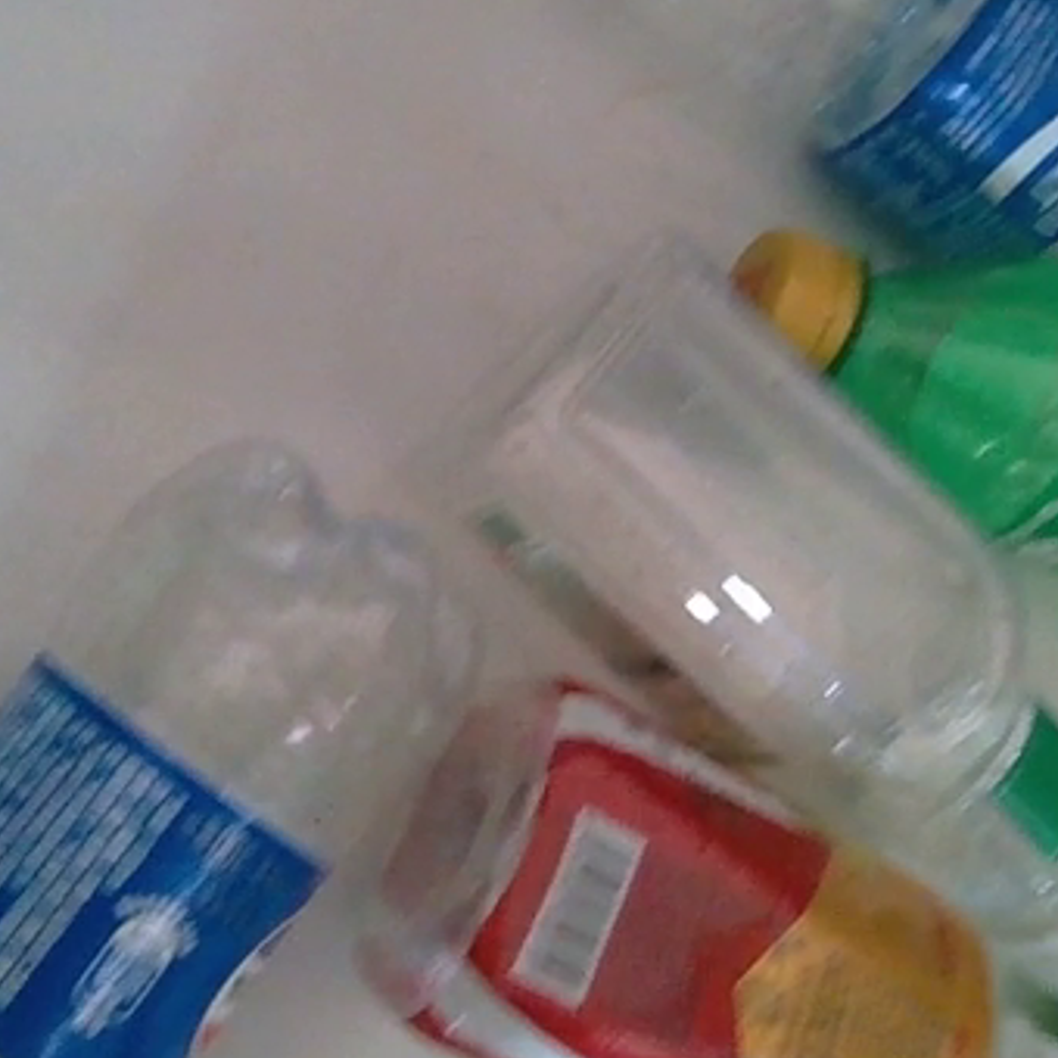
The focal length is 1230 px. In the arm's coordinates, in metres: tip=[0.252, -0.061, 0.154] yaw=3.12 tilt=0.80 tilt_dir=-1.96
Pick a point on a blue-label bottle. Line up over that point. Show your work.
Blue-label bottle: at (110, 879)
Spot straight below the gripper: (290, 807)
Gap right in the picture ≈ -0.024 m
Gap up in the picture ≈ -0.009 m
Picture right, in the arm's axes = (cos(yaw), sin(yaw)) = (cos(3.12), sin(3.12)) = (-1.000, 0.022)
Picture up, in the arm's axes = (-sin(yaw), cos(yaw)) = (-0.022, -1.000)
Move = gap right · picture right + gap up · picture up = -0.024 · (-1.000, 0.022) + (-0.009) · (-0.022, -1.000) = (0.024, 0.008) m
Goal = tip + move = (0.252, -0.061) + (0.024, 0.008) = (0.276, -0.053) m
Length of the move = √(0.024² + 0.008²) = 0.025 m
Lined up already (within 0.02 m)? 0.025 ≥ 0.02, so no
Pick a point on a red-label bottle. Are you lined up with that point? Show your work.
Red-label bottle: at (686, 953)
Spot straight below the gripper: (290, 807)
Gap right in the picture ≈ 0.058 m
Gap up in the picture ≈ -0.022 m
Picture right, in the arm's axes = (cos(yaw), sin(yaw)) = (cos(3.12), sin(3.12)) = (-1.000, 0.022)
Picture up, in the arm's axes = (-sin(yaw), cos(yaw)) = (-0.022, -1.000)
Move = gap right · picture right + gap up · picture up = 0.058 · (-1.000, 0.022) + (-0.022) · (-0.022, -1.000) = (-0.058, 0.023) m
Goal = tip + move = (0.252, -0.061) + (-0.058, 0.023) = (0.194, -0.038) m
Length of the move = √((-0.058)² + 0.023²) = 0.062 m
Lined up (within 0.02 m)? 0.062 ≥ 0.02, so no
